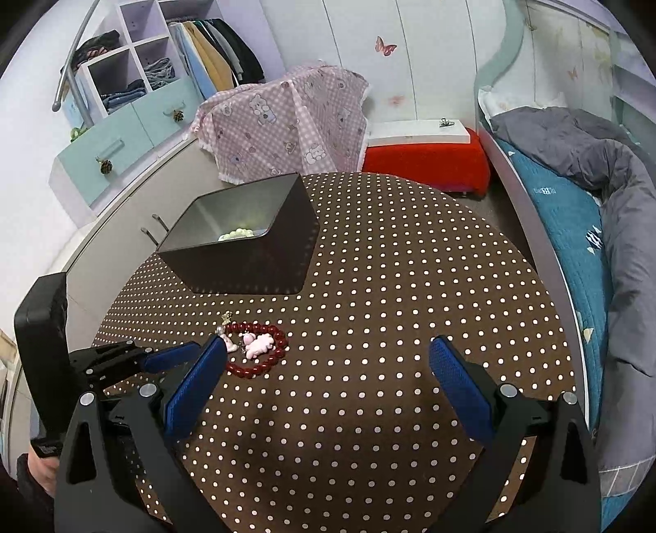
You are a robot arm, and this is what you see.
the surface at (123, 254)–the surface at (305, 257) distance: 75.3 cm
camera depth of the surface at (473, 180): 114.0 cm
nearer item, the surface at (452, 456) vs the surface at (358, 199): The surface at (452, 456)
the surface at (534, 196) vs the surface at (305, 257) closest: The surface at (305, 257)
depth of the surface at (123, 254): 62.8 cm
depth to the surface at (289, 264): 20.2 cm
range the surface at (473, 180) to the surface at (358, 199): 120.3 cm
